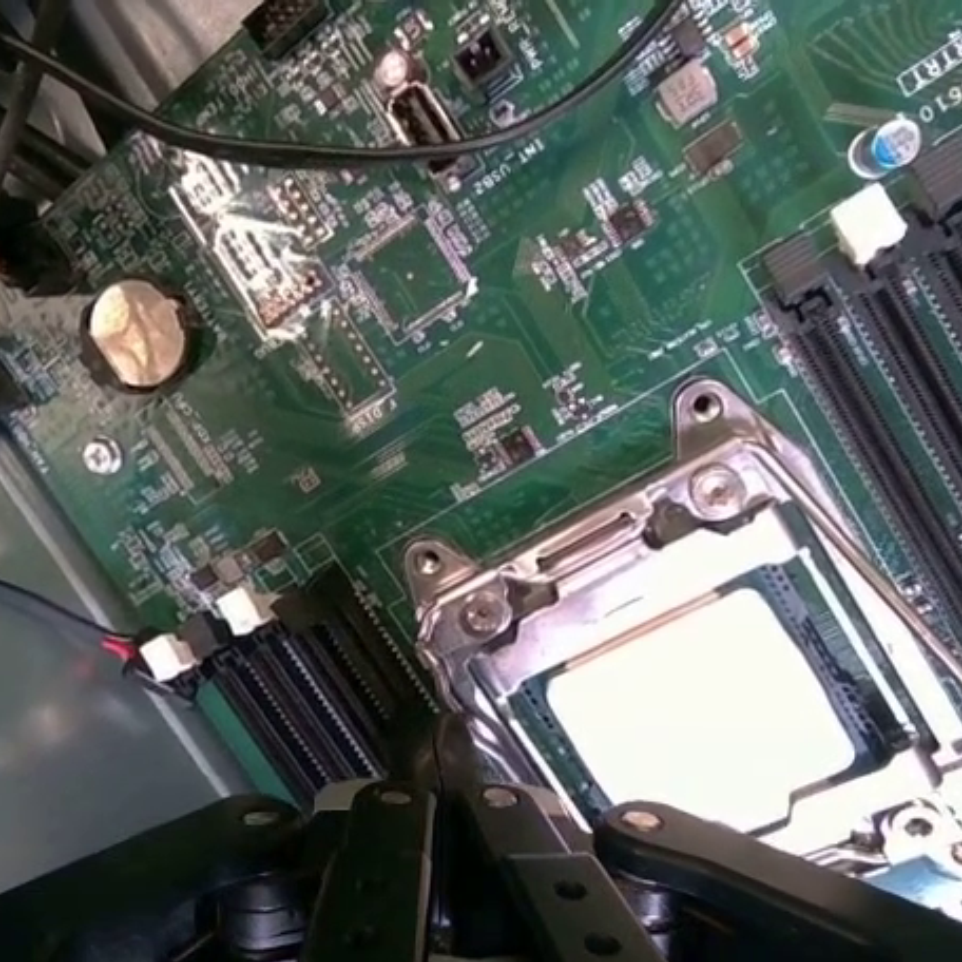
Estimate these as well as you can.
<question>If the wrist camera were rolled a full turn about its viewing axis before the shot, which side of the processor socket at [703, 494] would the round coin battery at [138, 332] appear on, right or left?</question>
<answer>Left</answer>
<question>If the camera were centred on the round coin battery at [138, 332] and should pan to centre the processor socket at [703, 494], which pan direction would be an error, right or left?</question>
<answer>Left</answer>
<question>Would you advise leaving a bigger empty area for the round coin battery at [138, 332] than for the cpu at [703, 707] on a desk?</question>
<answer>No</answer>
